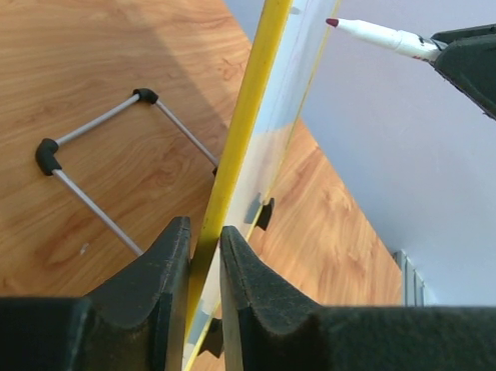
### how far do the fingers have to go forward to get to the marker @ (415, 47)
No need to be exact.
9 cm

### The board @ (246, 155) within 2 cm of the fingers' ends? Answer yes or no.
no

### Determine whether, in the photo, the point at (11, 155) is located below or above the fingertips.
above

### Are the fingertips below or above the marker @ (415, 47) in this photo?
below

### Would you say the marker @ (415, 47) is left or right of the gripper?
right

